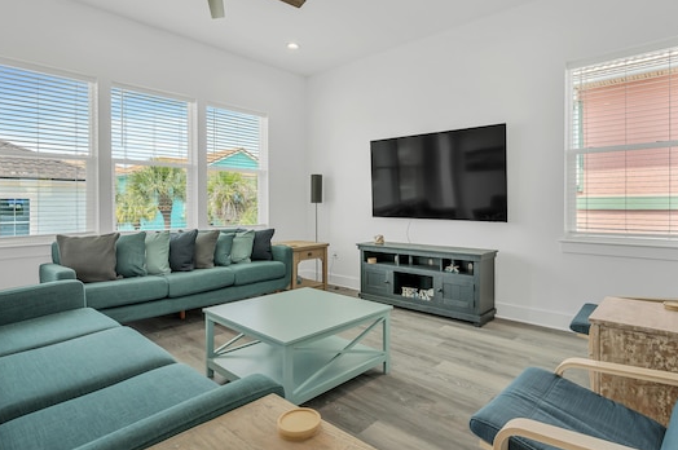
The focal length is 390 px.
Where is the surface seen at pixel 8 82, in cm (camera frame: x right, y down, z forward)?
(-291, -127, 355)

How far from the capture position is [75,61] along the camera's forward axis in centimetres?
383

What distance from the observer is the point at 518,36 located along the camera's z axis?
3.64 meters

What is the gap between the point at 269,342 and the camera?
2.18m

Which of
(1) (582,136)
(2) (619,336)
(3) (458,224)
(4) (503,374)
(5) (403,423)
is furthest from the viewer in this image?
(3) (458,224)

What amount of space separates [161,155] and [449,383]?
12.5 feet

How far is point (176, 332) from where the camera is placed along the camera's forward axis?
362cm

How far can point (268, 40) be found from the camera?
456cm

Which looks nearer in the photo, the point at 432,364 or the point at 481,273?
the point at 432,364

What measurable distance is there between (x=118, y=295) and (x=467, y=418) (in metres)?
2.81

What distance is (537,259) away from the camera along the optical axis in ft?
12.0

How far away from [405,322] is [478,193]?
1499mm

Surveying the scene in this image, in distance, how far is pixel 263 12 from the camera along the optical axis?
3850mm

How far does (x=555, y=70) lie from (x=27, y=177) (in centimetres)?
492

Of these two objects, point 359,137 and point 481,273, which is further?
point 359,137

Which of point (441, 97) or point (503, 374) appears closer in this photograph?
point (503, 374)

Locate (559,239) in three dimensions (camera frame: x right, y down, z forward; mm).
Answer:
(2012, 133, 3495)

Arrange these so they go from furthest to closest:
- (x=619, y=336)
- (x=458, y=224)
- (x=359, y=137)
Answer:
(x=359, y=137)
(x=458, y=224)
(x=619, y=336)

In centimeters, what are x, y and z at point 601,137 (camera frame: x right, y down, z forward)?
(230, -77, 332)

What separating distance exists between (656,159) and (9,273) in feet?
18.2

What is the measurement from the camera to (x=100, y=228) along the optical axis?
4.08 metres

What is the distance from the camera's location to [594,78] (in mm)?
3325

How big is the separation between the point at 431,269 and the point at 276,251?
1.83 metres
